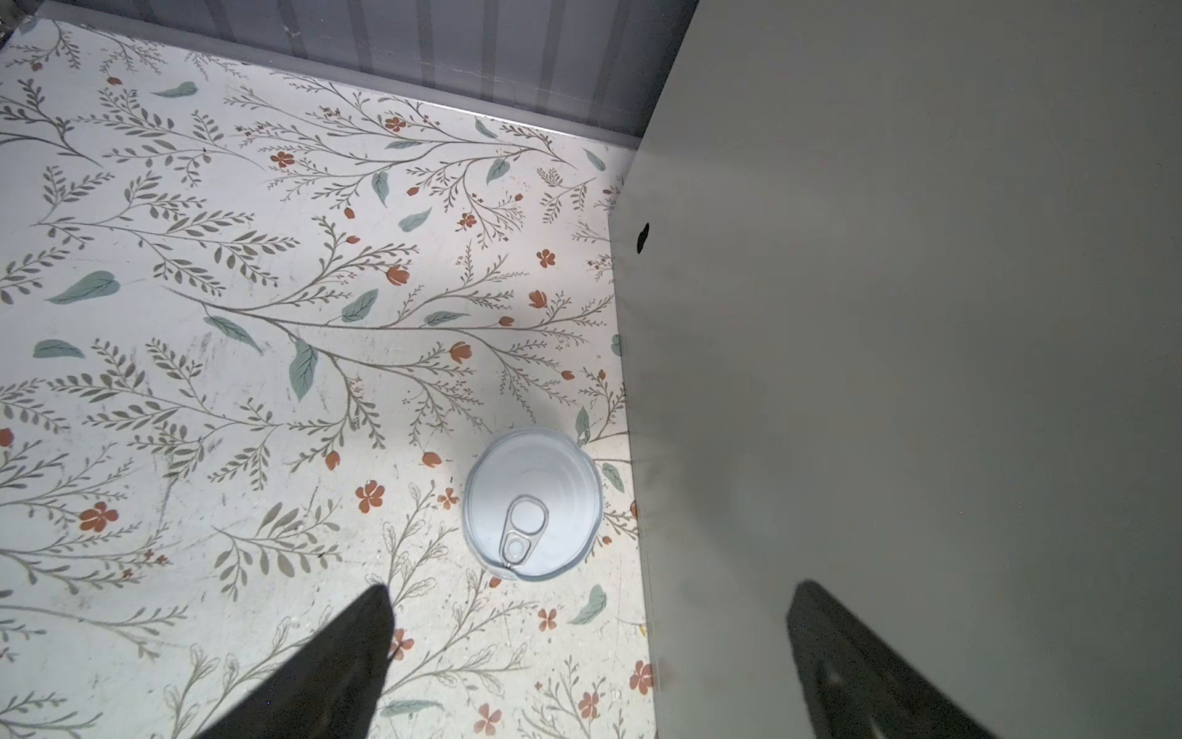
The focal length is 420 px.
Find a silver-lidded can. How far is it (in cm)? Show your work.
Position in the image: (531, 504)
Edge pixels: (461, 504), (603, 504)
Apparent size = 603 - 461 = 142 px
Actual size ≈ 7.5 cm
Depth = focal length * actual size / apparent size = 420 * 7.5 / 142 = 22.2 cm
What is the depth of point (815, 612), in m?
0.09
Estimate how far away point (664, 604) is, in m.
0.25
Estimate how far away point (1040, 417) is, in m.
0.09
